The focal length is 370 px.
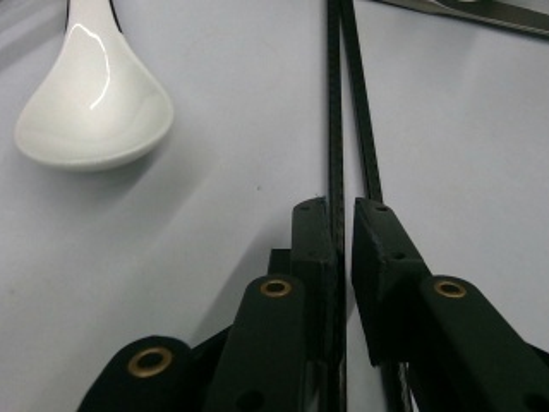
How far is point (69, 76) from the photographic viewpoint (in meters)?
0.13

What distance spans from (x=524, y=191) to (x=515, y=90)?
58mm

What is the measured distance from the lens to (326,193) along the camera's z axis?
0.12m

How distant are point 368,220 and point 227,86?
8.9 centimetres

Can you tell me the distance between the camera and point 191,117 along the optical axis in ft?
0.46

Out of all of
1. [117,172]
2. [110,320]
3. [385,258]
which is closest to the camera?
[385,258]

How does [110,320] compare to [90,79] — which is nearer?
[110,320]

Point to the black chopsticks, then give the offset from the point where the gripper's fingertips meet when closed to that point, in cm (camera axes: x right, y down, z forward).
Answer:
(335, 112), offset (0.4, -4.4, 3.3)

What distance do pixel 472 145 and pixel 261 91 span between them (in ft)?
0.29

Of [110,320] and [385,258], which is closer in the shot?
[385,258]

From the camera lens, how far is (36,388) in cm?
9.4

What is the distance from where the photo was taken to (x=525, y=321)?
111 mm

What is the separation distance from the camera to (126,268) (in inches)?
4.33

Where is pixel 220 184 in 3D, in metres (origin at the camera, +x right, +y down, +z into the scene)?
(-0.018, -0.007, 0.126)

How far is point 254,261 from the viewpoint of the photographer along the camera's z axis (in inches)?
4.49

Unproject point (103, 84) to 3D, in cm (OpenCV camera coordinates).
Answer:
(-5.7, -4.1, 13.0)

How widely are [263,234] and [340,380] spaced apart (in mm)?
50

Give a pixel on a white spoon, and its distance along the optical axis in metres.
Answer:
[93,98], 0.126 metres

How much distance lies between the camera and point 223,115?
14.1 centimetres
